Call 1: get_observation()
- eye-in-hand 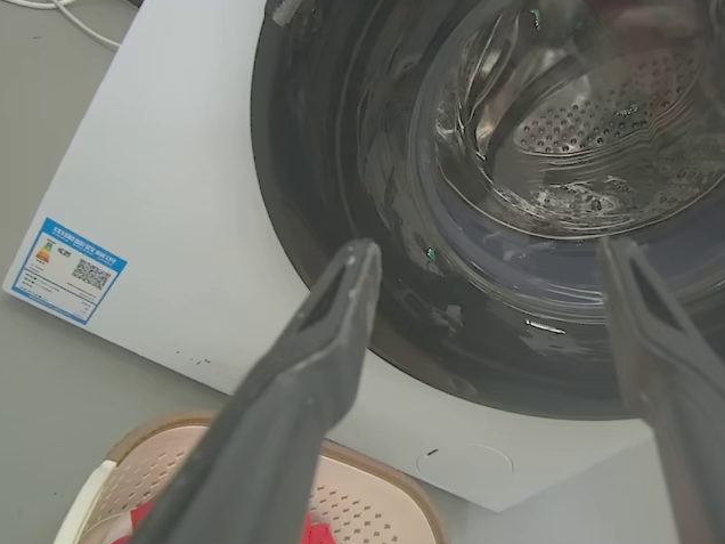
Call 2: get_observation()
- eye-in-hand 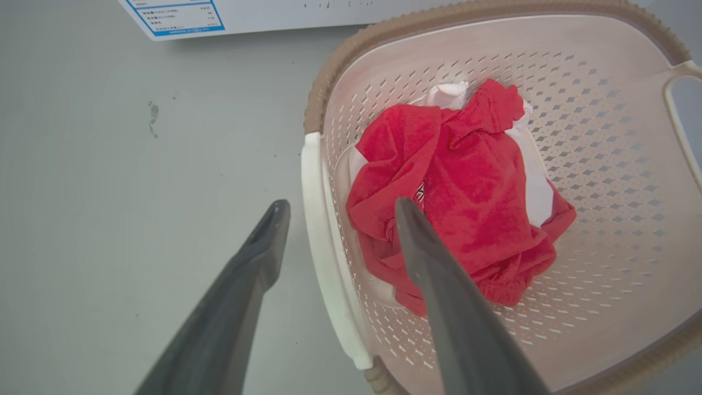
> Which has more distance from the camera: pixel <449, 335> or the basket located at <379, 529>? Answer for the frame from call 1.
The basket located at <379, 529>.
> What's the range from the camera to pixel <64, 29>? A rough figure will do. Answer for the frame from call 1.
Around 91cm.
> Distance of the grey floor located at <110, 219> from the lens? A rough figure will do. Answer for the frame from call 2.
Around 31cm.
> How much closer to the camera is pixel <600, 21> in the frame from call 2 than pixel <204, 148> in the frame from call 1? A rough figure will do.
25cm.
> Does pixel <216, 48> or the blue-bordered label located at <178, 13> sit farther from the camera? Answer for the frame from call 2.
Pixel <216, 48>.
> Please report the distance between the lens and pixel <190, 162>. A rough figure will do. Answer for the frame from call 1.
Around 46cm.
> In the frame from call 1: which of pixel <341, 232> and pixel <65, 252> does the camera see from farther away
Pixel <65, 252>.
